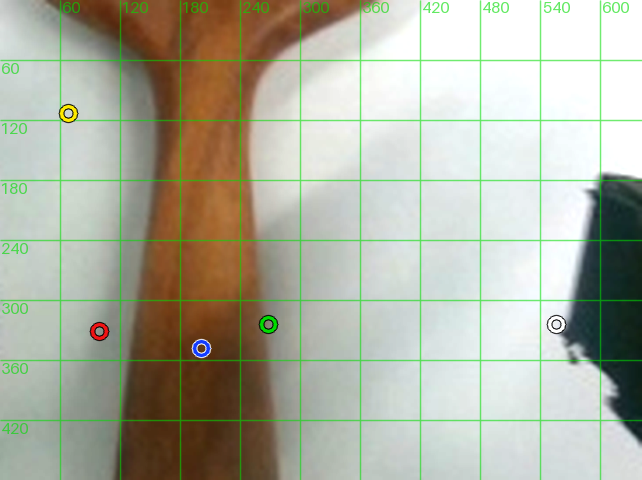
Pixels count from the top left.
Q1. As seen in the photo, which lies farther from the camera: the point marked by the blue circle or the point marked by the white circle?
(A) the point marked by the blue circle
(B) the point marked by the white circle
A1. B

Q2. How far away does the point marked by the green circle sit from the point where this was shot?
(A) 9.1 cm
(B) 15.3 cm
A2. B

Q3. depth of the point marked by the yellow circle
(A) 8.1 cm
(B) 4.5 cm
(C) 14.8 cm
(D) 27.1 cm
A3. C

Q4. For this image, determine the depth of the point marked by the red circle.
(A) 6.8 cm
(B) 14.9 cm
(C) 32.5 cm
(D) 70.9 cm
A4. B

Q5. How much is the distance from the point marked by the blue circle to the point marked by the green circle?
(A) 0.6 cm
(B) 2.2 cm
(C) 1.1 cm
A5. B

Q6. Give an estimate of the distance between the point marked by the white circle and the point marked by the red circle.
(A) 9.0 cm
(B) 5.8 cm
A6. A

